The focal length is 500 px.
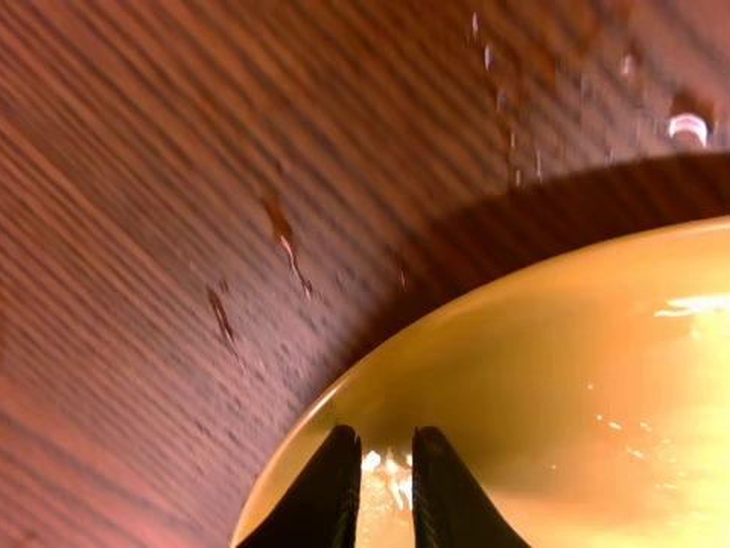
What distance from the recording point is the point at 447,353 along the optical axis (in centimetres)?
9.0

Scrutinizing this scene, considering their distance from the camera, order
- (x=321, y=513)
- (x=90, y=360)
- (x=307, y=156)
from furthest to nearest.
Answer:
1. (x=90, y=360)
2. (x=307, y=156)
3. (x=321, y=513)

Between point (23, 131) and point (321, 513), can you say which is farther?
point (23, 131)

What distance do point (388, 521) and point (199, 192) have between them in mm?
77

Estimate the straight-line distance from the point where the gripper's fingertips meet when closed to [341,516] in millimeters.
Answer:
26

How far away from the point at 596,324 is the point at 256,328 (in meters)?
0.063

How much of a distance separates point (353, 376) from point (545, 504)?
0.046 meters

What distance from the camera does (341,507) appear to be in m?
0.069

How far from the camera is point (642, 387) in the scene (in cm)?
8.5

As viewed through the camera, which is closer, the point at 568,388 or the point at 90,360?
the point at 568,388

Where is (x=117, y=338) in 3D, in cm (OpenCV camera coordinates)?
(-5.2, 1.4, 10.6)

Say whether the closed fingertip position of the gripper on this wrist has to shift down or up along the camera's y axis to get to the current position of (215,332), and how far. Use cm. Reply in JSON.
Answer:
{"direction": "up", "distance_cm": 2.2}

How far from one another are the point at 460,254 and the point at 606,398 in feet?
0.122

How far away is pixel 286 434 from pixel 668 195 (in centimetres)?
8.6

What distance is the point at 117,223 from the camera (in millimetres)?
98

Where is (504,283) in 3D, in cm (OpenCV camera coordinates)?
(2.4, 0.2, 8.5)

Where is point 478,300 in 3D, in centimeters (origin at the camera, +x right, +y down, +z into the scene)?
(2.0, 0.5, 8.7)

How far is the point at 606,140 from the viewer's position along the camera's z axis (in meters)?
0.077

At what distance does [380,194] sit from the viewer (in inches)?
3.39

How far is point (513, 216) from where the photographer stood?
0.083 meters

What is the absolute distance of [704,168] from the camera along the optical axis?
75 mm

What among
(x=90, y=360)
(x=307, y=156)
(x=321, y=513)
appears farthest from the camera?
(x=90, y=360)

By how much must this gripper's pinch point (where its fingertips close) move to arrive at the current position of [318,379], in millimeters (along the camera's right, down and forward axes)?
(-13, -13, 5)

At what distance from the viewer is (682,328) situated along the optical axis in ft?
0.264

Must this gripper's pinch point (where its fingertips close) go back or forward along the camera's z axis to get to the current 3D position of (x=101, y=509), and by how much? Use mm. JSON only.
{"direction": "forward", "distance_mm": 28}

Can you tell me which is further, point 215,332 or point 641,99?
point 215,332

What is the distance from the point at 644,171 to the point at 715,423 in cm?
4.8
